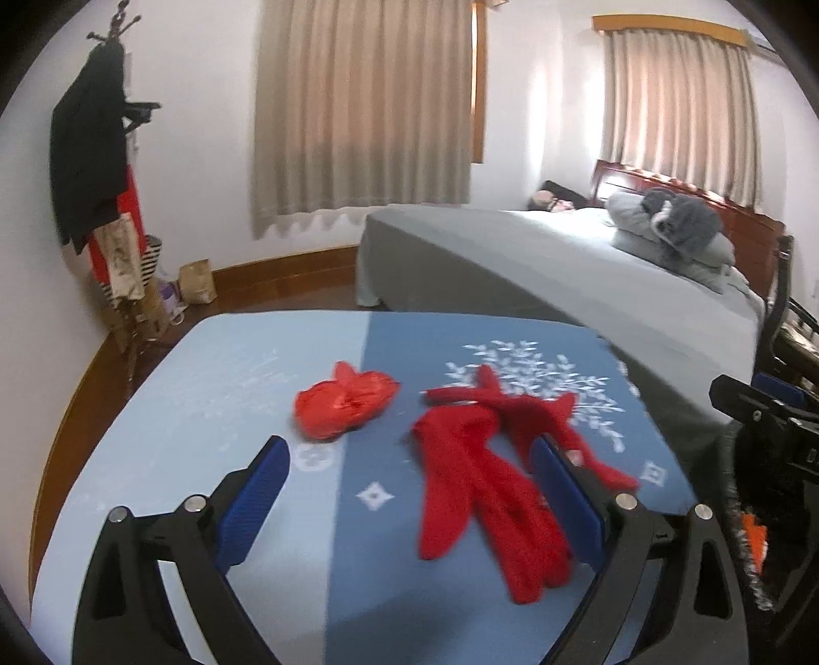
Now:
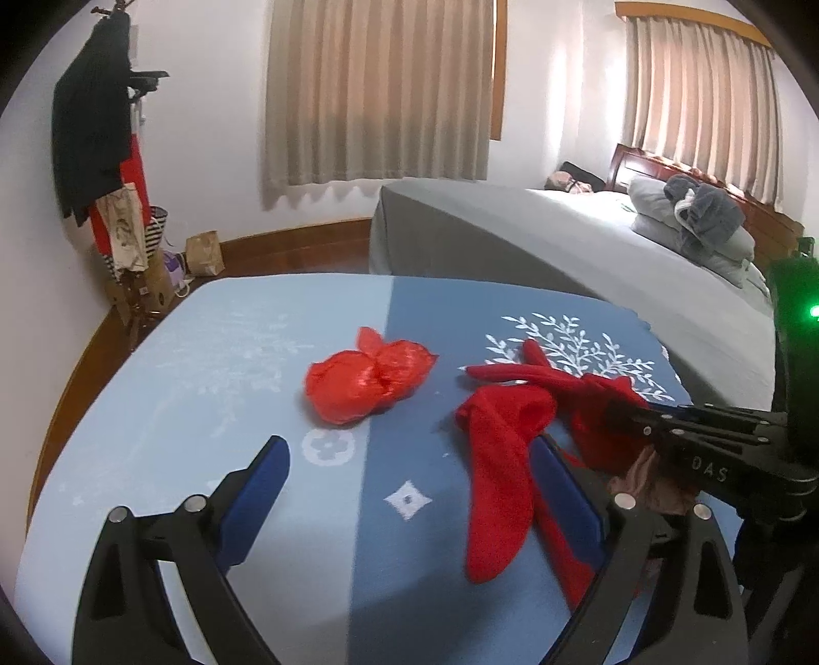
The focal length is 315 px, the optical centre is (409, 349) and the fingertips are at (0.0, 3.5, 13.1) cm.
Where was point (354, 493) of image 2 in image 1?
[332, 492]
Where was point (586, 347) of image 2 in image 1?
[540, 368]
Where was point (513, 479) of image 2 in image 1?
[457, 480]
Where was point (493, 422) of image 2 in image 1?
[441, 435]
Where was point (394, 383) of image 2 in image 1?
[364, 406]
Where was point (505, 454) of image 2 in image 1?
[452, 460]
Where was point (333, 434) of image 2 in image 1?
[317, 447]
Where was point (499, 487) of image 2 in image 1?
[446, 486]
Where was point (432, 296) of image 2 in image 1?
[402, 330]
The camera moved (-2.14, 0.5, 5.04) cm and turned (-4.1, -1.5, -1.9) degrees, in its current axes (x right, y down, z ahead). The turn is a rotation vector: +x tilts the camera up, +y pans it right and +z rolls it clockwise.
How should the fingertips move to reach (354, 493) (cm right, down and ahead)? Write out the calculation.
Same point in image 1: (332, 492)
Lens distortion: too large to triangulate
Depth by eye ~ 15.7 cm
Right of the camera ~ -3.0 cm
Down from the camera ~ 7.9 cm
From the fingertips = (right, down, depth) - fingertips = (-3.0, 7.9, 15.7) - (0.0, 3.5, 13.1) = (-3.0, 4.4, 2.6) cm
Between the fingers? no
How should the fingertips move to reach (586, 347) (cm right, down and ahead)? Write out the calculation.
Same point in image 1: (540, 368)
Lens distortion: too large to triangulate
Depth by eye ~ 27.9 cm
Right of the camera ~ 17.7 cm
Down from the camera ~ -0.2 cm
From the fingertips = (right, down, depth) - fingertips = (17.7, -0.2, 27.9) - (0.0, 3.5, 13.1) = (17.7, -3.7, 14.8) cm
Between the fingers? no
